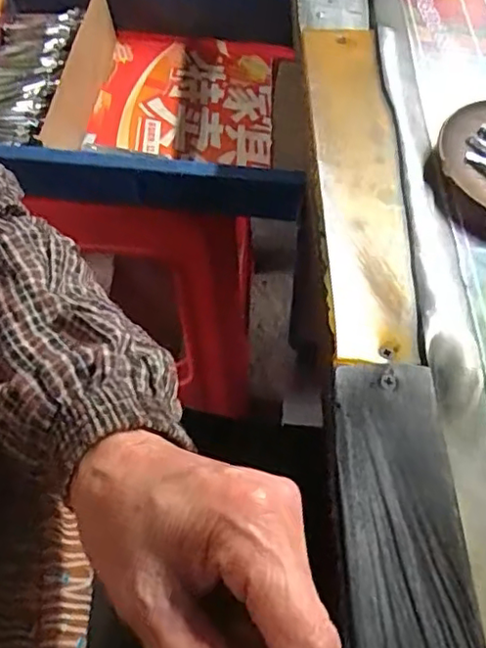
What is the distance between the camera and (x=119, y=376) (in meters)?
0.271

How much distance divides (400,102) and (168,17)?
434mm

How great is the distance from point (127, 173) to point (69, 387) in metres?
0.298

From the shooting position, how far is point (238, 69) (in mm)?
687

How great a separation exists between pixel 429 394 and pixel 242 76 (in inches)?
19.41

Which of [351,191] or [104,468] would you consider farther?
[351,191]

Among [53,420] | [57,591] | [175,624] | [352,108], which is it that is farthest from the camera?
[352,108]

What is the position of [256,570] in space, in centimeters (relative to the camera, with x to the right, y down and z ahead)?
(0.4, 7.3, 19.9)

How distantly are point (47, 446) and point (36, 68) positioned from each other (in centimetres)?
48.7

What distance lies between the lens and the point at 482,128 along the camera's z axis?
40.0 cm

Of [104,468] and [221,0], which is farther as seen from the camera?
[221,0]

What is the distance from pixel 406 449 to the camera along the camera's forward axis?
0.972ft

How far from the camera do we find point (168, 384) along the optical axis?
298 millimetres

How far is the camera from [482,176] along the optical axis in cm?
38.0

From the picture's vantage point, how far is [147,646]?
21.3 cm

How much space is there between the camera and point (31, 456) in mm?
269

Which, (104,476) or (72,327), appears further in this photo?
(72,327)

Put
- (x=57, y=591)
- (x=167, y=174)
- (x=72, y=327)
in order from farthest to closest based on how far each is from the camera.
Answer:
(x=167, y=174) → (x=57, y=591) → (x=72, y=327)

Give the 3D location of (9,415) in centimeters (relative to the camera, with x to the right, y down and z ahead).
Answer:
(-9.9, 3.7, 26.7)

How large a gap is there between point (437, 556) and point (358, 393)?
76 millimetres

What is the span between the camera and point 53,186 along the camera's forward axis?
0.560 metres

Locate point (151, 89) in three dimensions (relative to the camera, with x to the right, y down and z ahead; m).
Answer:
(-0.103, -0.261, 0.660)

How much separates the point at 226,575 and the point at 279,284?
92.9 cm
